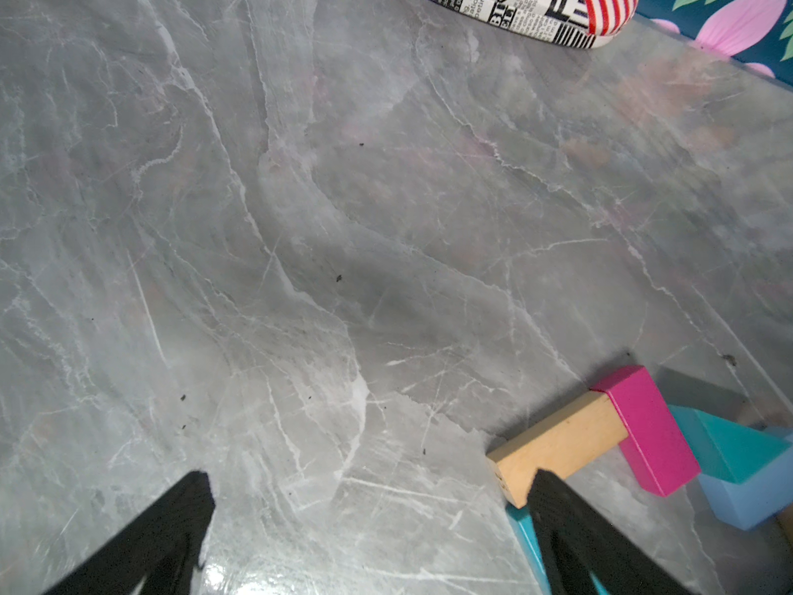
| the pale blue block at (746, 503) up/down offset (gripper frame) | 0.088m down. |
| lateral correction for the teal block at (733, 449) | 0.186m to the right. |
| end effector tip to the long tan block at (571, 437) distance | 0.139m. |
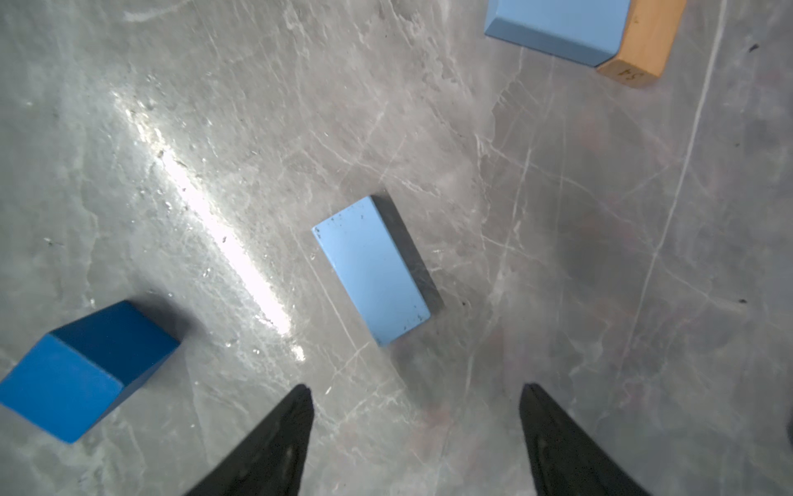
| the light blue block at (574, 29) up/down offset (gripper frame) | 0.112m up. |
| lateral correction for the light blue block at (574, 29) | 0.070m to the right. |
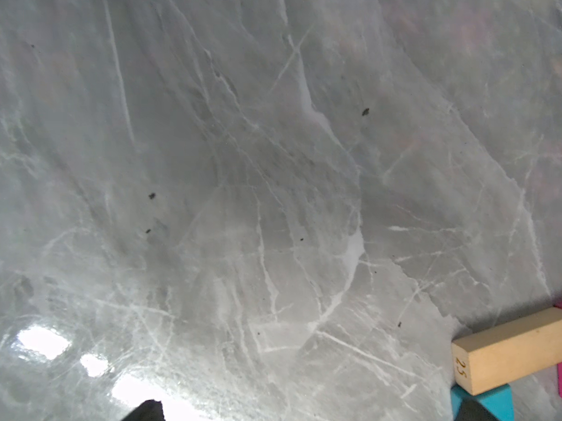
| lateral correction for the tan block at (499, 355) | 0.099m to the right. |
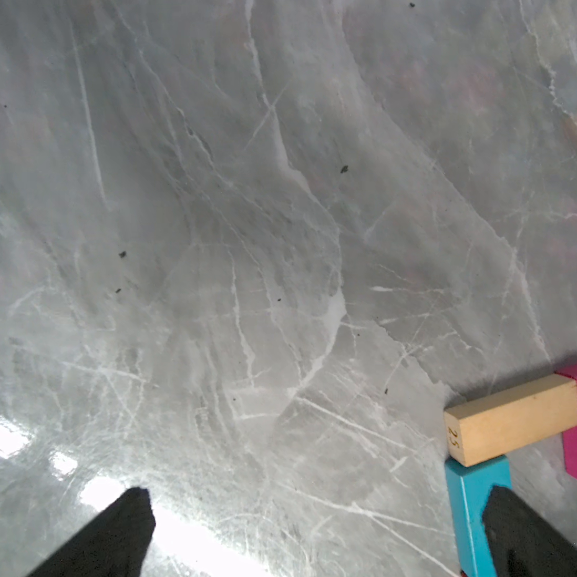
| lateral correction for the teal block at (472, 481) | 0.074m to the right. |
